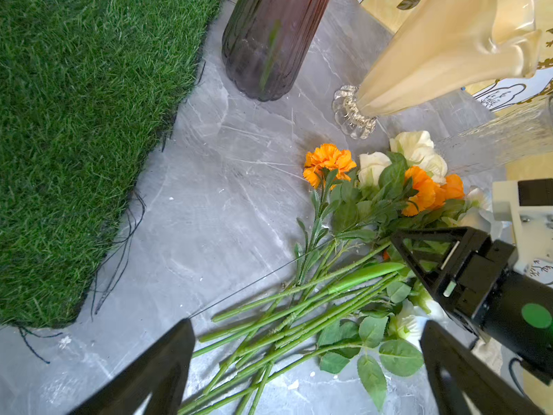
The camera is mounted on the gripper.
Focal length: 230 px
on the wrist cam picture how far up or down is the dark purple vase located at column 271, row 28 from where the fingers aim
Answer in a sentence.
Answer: Viewed through the wrist-mounted camera, the dark purple vase is displaced vertically from the gripper's boresight by 12.9cm up.
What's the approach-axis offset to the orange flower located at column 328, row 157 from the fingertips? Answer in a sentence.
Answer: Ignoring sideways offset, the orange flower located at column 328, row 157 is ahead of the fingertips along the gripper's axis by 24.2cm.
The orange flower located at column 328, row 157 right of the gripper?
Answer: yes
